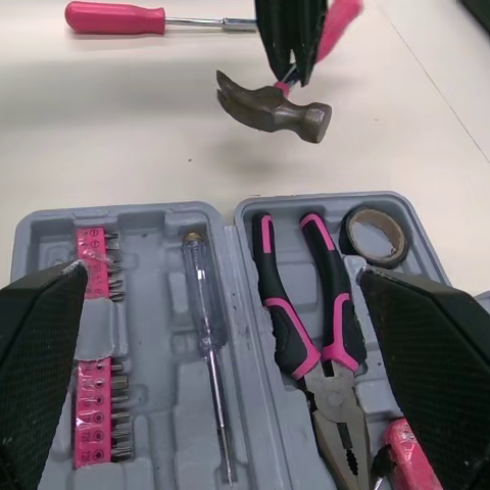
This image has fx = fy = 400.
For the slim screwdriver seen at 89,17 versus the black tape roll, closer to the camera is the black tape roll.
Measured across, the black tape roll comes to 0.042 m.
From the viewpoint of this photo, the grey plastic tool case is 0.211 m away.
